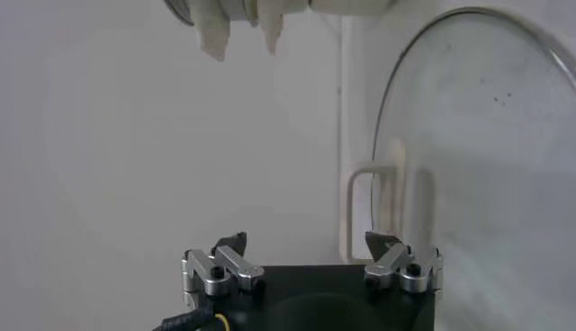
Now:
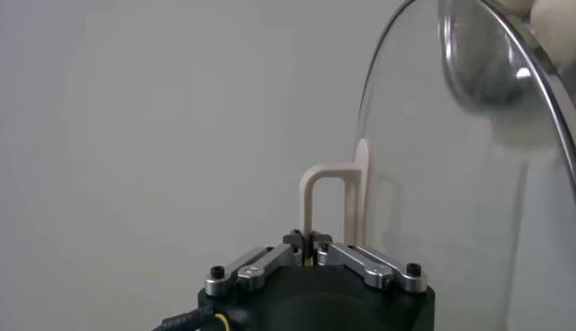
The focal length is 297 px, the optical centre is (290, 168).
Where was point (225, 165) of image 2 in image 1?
[73, 126]
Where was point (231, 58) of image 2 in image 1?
[64, 18]
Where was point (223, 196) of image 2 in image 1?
[76, 156]
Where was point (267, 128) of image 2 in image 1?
[110, 86]
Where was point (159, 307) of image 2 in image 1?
[24, 274]
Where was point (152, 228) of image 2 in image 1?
[5, 196]
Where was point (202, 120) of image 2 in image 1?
[42, 81]
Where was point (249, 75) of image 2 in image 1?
[85, 35]
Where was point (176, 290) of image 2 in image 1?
[41, 255]
